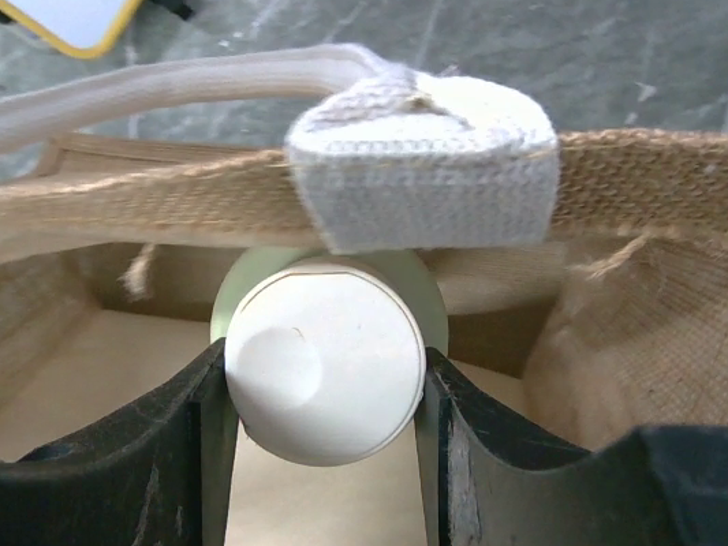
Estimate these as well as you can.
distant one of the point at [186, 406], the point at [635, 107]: the point at [635, 107]
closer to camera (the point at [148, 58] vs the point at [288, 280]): the point at [288, 280]
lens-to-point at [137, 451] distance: 7.4 centimeters
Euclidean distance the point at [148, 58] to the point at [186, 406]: 33.4 centimeters
